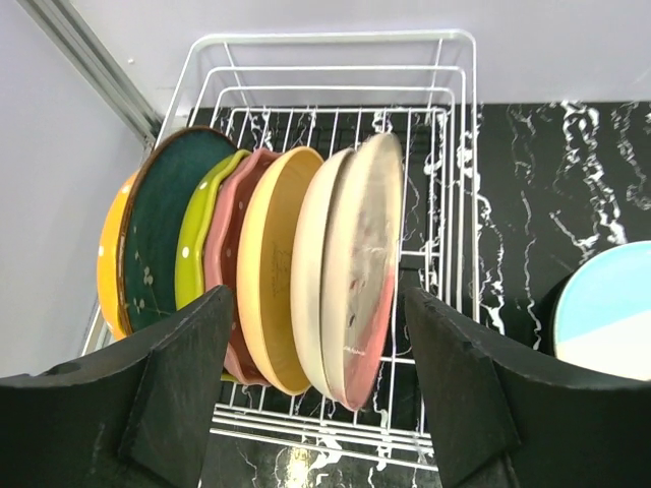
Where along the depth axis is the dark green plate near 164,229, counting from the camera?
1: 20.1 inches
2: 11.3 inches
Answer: 2
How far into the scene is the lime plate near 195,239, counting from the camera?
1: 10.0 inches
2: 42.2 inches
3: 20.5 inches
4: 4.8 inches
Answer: 1
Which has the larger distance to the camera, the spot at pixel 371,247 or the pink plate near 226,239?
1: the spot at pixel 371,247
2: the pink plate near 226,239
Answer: 1
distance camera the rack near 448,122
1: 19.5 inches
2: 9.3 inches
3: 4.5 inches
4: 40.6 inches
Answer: 1
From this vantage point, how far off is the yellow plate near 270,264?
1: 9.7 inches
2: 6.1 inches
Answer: 1
